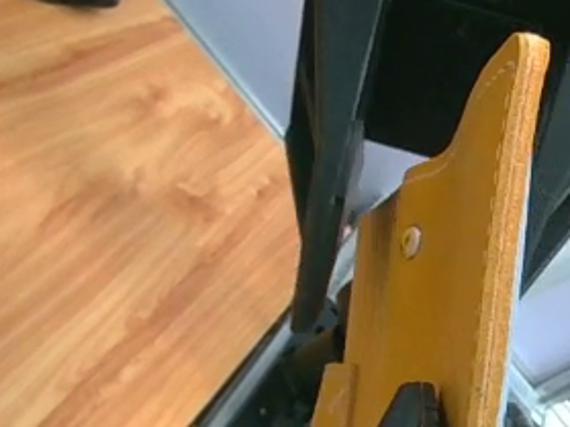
What's the range from the camera to the spot at (546,425) (centimeters)? roughly 94.7 cm
Quick one: depth of the spot at (287,25) (centimeters)? roughly 92.3 cm
Is it the spot at (80,278) or the spot at (201,193) that's closer to the camera? the spot at (80,278)
Which one's nearer, the spot at (158,9) or the spot at (444,391)? the spot at (444,391)
